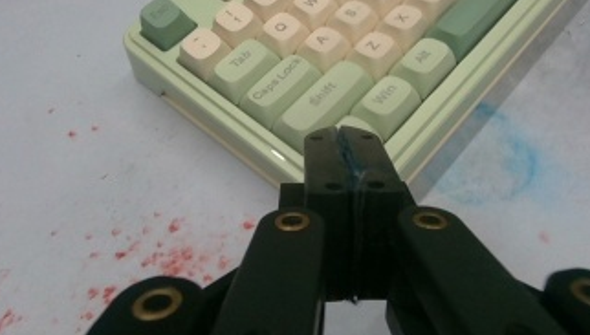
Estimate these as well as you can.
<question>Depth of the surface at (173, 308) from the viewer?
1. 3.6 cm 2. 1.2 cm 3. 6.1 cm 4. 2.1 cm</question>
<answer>3.</answer>
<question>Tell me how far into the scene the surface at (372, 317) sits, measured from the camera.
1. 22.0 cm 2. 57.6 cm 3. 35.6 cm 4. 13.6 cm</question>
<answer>4.</answer>
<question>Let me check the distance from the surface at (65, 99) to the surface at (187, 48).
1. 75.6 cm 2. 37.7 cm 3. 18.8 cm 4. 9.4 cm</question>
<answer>4.</answer>
